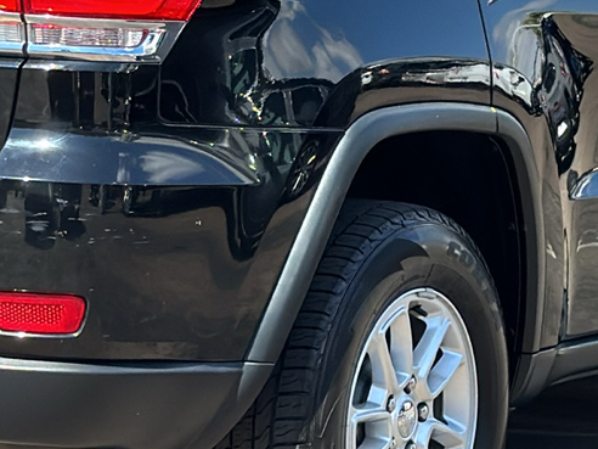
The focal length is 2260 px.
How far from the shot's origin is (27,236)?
144 inches

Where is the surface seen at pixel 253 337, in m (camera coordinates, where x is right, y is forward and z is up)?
(-0.08, 3.87, -0.19)

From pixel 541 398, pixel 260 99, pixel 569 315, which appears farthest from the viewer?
pixel 541 398

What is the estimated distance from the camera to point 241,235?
12.4ft

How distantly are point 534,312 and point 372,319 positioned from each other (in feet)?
2.05

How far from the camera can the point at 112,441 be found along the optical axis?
12.6 feet

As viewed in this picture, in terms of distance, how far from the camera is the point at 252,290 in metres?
3.84

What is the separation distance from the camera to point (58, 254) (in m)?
3.65

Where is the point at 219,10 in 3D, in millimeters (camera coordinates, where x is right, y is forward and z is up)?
(-133, 3782, 359)

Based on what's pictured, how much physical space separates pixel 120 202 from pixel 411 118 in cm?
71

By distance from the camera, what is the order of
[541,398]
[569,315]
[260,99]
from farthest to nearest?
[541,398]
[569,315]
[260,99]

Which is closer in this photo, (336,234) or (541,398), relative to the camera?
(336,234)

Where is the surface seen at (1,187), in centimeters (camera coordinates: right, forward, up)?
(-48, 366, 6)

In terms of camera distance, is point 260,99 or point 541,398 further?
point 541,398

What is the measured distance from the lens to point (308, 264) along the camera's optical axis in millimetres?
3925

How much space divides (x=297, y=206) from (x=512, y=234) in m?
0.83

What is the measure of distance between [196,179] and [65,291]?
0.28m

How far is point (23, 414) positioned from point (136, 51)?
2.06 ft

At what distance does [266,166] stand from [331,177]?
16 cm

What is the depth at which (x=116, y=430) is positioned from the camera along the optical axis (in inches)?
150

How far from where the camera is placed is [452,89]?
425cm

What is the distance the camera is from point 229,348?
12.6ft

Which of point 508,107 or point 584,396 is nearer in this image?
point 508,107
